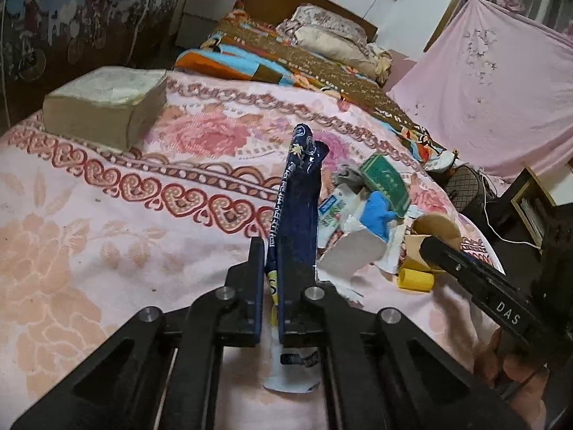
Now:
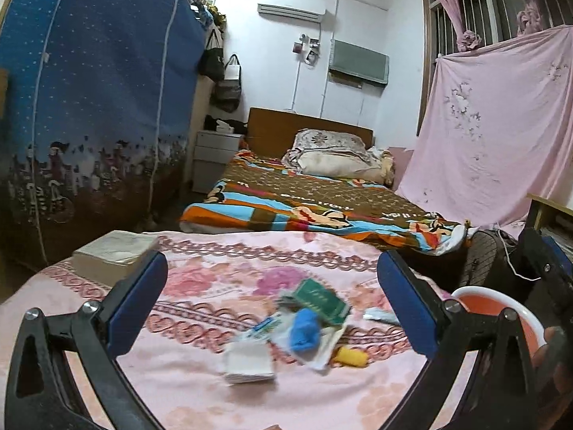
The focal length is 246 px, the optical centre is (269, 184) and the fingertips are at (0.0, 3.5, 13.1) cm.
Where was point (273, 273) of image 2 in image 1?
[316, 137]
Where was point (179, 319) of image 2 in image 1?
[215, 191]
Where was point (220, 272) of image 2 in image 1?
[251, 125]
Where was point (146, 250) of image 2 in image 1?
[153, 87]
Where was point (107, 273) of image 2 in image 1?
[98, 122]
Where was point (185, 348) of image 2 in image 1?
[233, 242]
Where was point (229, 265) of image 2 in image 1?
[262, 118]
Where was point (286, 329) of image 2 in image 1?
[352, 215]
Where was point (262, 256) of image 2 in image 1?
[299, 115]
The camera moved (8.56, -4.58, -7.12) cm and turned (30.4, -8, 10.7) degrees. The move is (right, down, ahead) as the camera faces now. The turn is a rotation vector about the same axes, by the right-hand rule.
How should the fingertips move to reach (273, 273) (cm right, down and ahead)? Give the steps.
In image 1: (316, 137)
Lens distortion: small
With the camera's turn undone = (316, 137) rotated by (-30.4, 8, -10.7) degrees = (358, 259)
Disparity in x = 358 - 273 = 85 px
Pixels from centre = 358 - 269 = 89 px
Depth = (focal length × move right - pixels from centre × move ahead) / disparity = (246 × 8.56 - 89 × (-7.12)) / 85 = (2105.76 - (-633.68)) / 85 = 2739.44 / 85 = 32.2 cm
Right of the camera ≈ 0.6 cm
Down from the camera ≈ 12.1 cm
From the fingertips = (right, down, depth) - fingertips = (0.6, 12.1, 32.2) - (0.0, 3.5, 13.1) = (0.6, 8.6, 19.1) cm
If I closed now, would that point be between the fingertips? no
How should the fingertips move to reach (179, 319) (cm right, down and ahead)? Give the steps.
In image 1: (215, 191)
Lens distortion: too large to triangulate
Depth by eye ≈ 21.1 cm
Right of the camera ≈ -9.1 cm
Down from the camera ≈ 13.7 cm
From the fingertips = (right, down, depth) - fingertips = (-9.1, 13.7, 21.1) - (0.0, 3.5, 13.1) = (-9.1, 10.2, 8.0) cm
If I closed now, would that point be between the fingertips? no
